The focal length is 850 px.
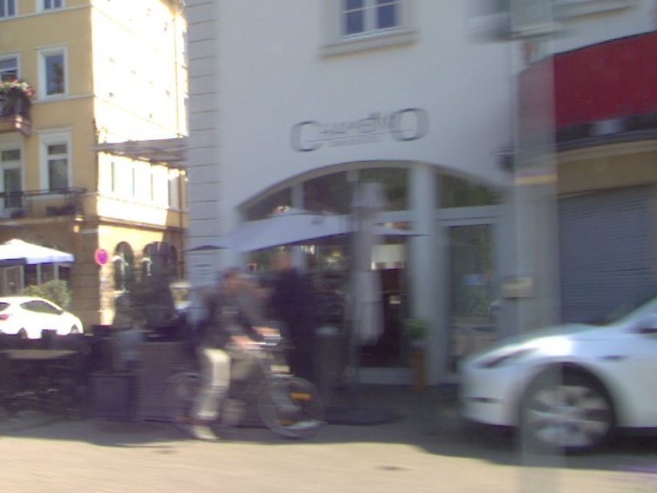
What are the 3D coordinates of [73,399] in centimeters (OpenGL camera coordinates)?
(-372, -215, -1199)

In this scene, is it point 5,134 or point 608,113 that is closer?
point 608,113

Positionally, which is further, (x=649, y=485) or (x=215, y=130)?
(x=215, y=130)

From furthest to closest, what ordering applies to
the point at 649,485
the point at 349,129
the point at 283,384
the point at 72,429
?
the point at 349,129 > the point at 72,429 > the point at 283,384 > the point at 649,485

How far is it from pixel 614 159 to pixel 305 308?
365 centimetres

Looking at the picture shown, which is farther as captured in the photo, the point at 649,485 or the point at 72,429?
the point at 72,429

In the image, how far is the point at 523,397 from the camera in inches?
322

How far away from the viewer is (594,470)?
7545 millimetres

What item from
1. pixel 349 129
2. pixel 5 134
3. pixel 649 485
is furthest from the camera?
pixel 5 134

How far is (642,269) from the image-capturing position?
10156mm

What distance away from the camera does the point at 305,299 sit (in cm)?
942

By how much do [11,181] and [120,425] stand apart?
25.2 meters

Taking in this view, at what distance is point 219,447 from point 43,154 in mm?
25489

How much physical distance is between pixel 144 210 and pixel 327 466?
28930mm

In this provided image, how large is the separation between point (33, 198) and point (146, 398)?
23.5 m

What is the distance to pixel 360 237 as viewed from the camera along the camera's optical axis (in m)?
9.84

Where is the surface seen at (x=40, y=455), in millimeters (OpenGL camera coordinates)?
(-2837, -1980, -7997)

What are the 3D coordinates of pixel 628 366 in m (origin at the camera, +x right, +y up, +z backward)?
(2.50, -1.01, -7.93)

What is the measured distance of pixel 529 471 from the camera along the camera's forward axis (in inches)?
294

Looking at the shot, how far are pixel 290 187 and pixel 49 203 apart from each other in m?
20.1

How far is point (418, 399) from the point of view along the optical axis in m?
11.9

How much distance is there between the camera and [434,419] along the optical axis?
1012 centimetres

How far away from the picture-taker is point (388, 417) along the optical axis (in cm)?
988
